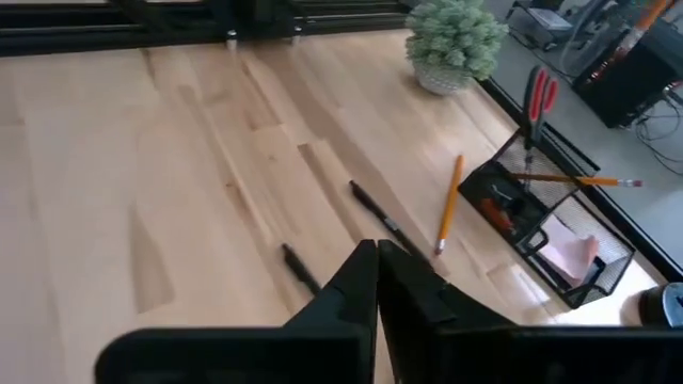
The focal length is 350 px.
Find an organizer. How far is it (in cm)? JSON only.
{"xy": [529, 201], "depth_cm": 45.0}
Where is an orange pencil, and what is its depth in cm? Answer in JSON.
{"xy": [449, 211], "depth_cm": 44.6}
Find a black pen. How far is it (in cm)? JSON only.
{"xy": [359, 192], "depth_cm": 42.0}
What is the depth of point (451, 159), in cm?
51.4
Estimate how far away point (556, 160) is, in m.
0.415
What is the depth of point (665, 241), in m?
1.988
